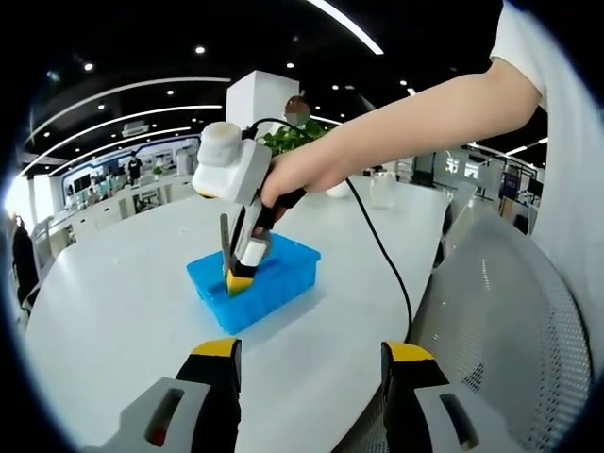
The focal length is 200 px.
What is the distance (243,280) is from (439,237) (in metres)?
0.525

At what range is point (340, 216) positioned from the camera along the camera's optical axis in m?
0.619

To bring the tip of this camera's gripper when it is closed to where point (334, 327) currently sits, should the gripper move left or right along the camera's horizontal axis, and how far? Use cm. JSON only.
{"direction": "right", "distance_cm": 2.3}

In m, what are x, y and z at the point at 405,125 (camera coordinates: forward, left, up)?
(0.140, -0.082, 0.107)

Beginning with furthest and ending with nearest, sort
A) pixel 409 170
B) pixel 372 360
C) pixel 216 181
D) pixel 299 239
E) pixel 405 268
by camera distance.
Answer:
pixel 409 170
pixel 299 239
pixel 405 268
pixel 372 360
pixel 216 181

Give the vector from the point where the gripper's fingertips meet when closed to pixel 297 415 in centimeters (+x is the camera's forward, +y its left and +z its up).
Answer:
(1.4, 1.7, -9.3)

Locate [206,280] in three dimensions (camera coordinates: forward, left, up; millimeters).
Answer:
(272, 165, -55)

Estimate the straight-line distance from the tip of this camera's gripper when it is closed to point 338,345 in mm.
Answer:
110

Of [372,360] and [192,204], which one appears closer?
[372,360]

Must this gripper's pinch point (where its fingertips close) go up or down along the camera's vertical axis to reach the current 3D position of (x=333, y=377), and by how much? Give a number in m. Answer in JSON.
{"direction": "down", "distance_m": 0.075}

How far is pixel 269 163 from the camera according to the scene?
0.580 feet

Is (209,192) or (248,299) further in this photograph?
(248,299)

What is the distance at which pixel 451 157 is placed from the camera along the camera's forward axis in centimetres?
400.8

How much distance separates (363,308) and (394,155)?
19.9cm

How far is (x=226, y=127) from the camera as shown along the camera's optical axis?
0.465ft

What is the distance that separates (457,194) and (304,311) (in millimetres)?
1240

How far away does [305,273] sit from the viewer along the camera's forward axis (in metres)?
0.279

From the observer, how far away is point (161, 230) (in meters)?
0.508

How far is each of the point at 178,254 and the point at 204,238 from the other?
0.302 feet

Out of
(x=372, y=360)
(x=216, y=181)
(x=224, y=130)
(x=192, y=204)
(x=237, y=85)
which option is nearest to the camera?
(x=224, y=130)

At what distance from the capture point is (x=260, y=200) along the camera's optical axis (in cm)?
18.6

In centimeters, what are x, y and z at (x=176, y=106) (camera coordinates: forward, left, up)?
(263.4, 283.4, 289.1)

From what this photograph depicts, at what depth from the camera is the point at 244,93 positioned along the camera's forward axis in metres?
2.227

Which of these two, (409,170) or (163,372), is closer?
(163,372)

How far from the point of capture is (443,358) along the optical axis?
168mm

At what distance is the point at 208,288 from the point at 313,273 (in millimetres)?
168

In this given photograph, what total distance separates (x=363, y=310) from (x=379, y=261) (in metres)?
0.144
